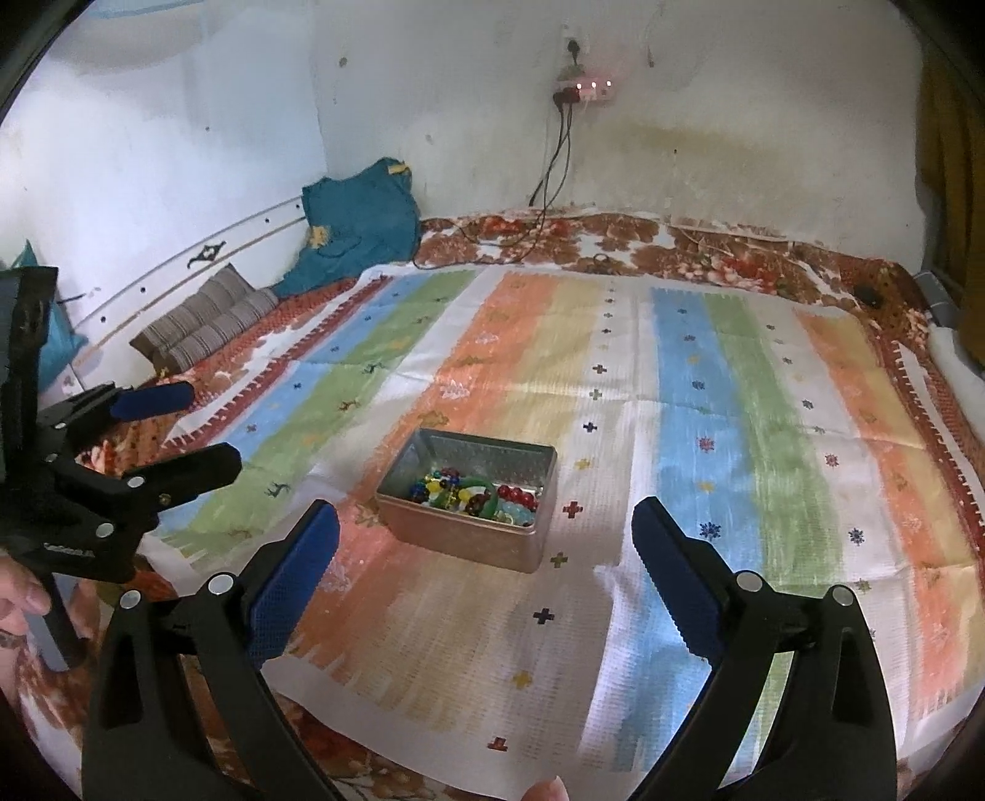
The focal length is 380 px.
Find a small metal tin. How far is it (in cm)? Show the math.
Position in the image: (524, 466)
Endpoints: (453, 555), (478, 436)
Size in pixels = √((478 - 453)² + (555 - 436)²) = 122 px
True size ≈ 11.3 cm
Depth = focal length × true size / size in pixels = 380 × 11.3 / 122 = 35.2 cm
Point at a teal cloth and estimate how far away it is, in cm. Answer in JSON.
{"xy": [367, 212], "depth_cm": 105.3}
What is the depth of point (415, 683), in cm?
22.0
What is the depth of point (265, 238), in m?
0.993
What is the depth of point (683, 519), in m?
0.316
